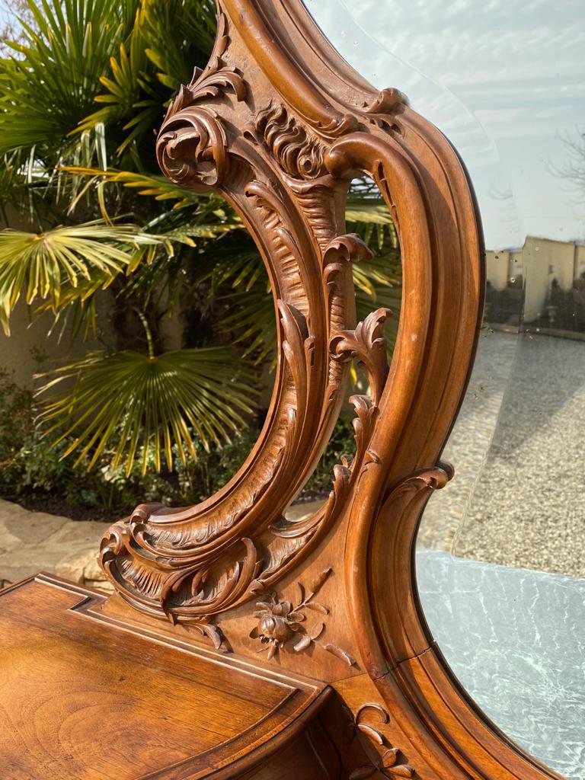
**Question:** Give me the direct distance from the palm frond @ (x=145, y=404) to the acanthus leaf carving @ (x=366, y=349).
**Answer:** Around 157.7 centimeters.

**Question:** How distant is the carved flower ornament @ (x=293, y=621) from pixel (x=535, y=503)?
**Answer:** Around 28.6 centimeters.

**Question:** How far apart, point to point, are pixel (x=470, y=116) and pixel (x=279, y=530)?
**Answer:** Around 47.8 centimeters.

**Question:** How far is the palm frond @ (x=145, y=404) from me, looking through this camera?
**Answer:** Around 264.4 centimeters.

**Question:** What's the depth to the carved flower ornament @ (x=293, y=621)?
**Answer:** Around 117.5 centimeters.

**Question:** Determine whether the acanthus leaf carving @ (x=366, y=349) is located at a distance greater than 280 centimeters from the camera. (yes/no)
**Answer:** No.

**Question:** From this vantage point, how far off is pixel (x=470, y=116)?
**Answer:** Around 110.2 centimeters.

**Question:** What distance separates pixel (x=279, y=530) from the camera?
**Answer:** Around 119.4 centimeters.

